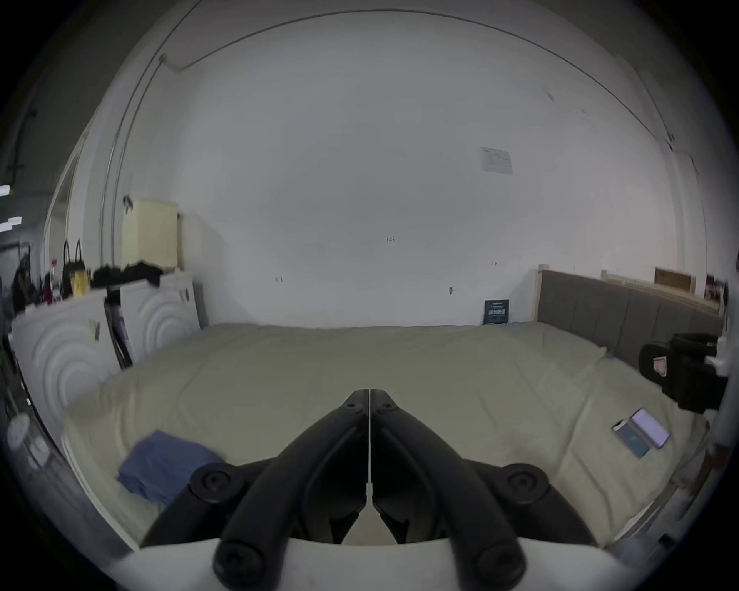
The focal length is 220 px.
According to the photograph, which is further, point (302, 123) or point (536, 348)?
point (302, 123)

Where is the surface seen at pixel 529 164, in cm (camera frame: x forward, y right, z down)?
(100.6, 104.3, -86.0)

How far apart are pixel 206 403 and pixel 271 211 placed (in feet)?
3.494

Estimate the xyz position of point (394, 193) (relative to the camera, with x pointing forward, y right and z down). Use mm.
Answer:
(1105, 136, -563)

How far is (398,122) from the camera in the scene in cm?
101.5

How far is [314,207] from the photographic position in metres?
1.138

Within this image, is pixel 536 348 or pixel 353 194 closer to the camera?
pixel 536 348

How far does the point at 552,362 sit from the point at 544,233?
3.085 ft

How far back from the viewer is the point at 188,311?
1040 mm

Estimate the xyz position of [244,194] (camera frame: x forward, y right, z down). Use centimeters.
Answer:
(113.1, -78.4, -64.1)

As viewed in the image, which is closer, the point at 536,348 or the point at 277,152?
the point at 536,348

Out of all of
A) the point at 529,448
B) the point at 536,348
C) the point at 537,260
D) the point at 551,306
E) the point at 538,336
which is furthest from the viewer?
the point at 537,260

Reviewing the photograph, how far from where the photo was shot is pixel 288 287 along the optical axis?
122.8 centimetres

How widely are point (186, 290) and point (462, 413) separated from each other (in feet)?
4.950

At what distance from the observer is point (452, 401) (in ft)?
1.674

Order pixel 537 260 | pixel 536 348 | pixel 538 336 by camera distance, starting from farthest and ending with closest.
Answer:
pixel 537 260, pixel 538 336, pixel 536 348

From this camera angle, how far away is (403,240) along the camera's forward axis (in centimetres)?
115.2

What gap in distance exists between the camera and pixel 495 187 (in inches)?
41.74

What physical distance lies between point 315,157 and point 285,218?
39.7cm

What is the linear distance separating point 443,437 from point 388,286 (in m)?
0.888

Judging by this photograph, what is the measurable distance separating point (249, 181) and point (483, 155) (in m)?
1.446

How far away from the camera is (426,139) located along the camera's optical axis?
102.8cm

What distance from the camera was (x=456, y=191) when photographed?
1.083 meters
